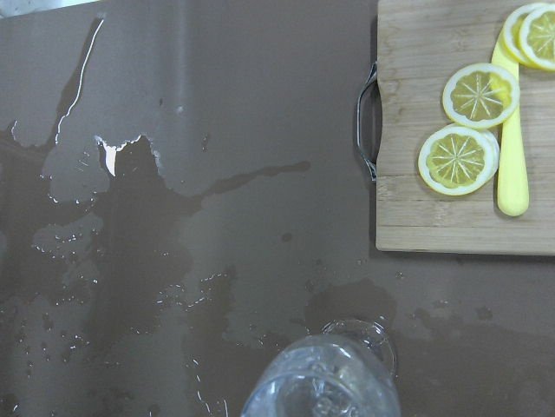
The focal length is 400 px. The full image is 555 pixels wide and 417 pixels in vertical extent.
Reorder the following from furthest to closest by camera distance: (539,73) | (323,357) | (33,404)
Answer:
1. (33,404)
2. (539,73)
3. (323,357)

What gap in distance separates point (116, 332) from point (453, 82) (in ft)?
1.343

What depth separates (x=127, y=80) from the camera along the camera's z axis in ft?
1.564

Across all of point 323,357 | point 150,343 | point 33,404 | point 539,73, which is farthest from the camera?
point 33,404

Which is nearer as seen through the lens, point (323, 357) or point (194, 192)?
point (323, 357)

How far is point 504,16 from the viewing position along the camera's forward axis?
0.350 meters

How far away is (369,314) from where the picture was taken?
35.6 centimetres

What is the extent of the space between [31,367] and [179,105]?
1.103 feet

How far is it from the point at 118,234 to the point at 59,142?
0.492 feet

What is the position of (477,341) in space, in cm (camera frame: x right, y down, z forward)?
(16.3, 11.0, 32.8)

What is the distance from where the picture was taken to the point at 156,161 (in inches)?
17.56

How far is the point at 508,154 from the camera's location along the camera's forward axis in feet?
1.061

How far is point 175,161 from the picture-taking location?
17.29 inches

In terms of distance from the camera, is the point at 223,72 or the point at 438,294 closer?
the point at 438,294

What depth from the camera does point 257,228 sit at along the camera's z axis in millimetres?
399

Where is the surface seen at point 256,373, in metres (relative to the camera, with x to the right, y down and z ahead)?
(-0.021, 0.155, 0.376)

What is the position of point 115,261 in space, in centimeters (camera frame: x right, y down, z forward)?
(-17.8, 5.9, 44.0)

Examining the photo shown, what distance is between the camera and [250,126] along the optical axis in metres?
0.420

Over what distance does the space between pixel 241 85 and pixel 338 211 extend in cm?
17.4

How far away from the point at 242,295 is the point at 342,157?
0.165m

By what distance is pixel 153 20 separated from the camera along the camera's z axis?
47.9cm

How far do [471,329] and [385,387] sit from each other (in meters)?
0.173
